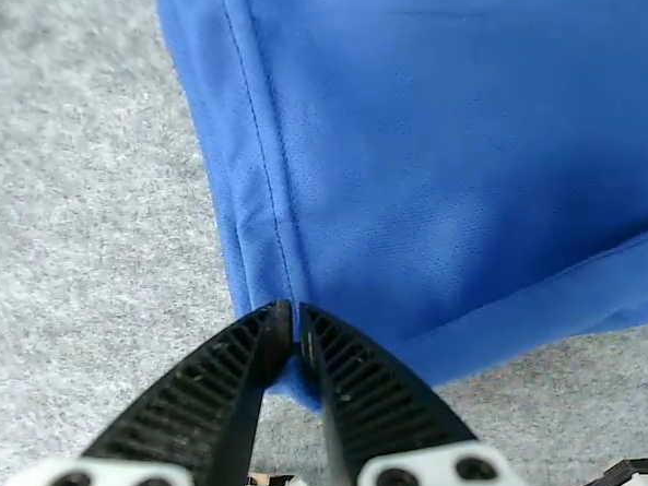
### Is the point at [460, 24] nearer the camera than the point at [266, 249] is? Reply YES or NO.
YES.

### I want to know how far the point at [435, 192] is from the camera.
Approximately 16.2 cm.

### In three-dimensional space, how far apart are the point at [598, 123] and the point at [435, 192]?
Approximately 5.5 cm.

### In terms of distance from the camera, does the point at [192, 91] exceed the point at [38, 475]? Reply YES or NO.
YES.

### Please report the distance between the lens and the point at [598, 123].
Approximately 15.9 cm.

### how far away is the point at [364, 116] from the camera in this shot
Approximately 15.4 cm.

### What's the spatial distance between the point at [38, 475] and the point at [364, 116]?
Approximately 12.2 cm.

